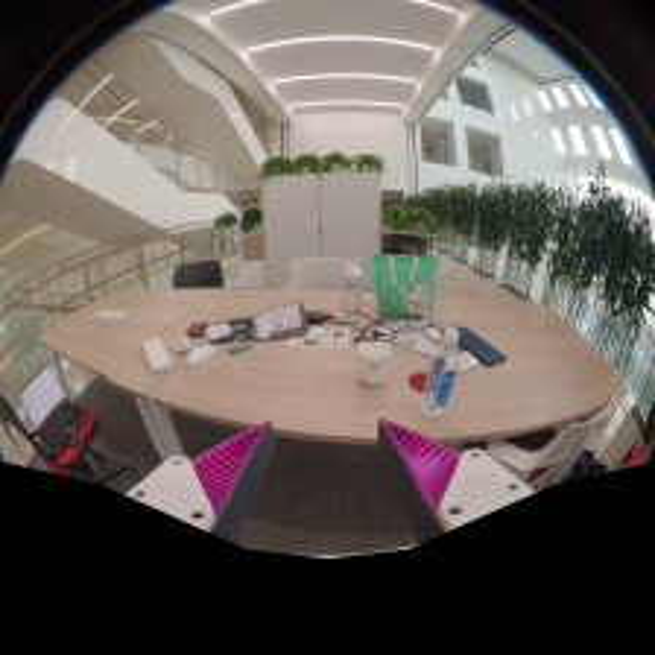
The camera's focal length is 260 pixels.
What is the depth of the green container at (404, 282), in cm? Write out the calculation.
True size ≈ 24.7 cm
Edge pixels: (375, 288), (434, 288)
Apparent size = 434 − 375 = 59 px
Depth = focal length × true size ÷ apparent size = 260 × 24.7 ÷ 59 = 108.8 cm
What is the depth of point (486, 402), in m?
0.551
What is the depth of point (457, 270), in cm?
413.2
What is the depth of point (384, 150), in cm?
572.4
